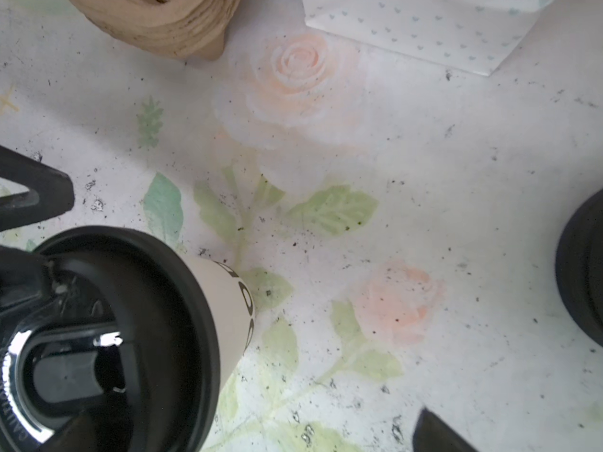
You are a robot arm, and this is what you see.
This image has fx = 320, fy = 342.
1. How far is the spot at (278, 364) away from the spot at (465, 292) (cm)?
Roughly 11.5 cm.
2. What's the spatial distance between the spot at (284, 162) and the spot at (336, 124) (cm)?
Roughly 3.8 cm.
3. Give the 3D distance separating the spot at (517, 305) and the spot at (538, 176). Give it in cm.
Roughly 6.5 cm.
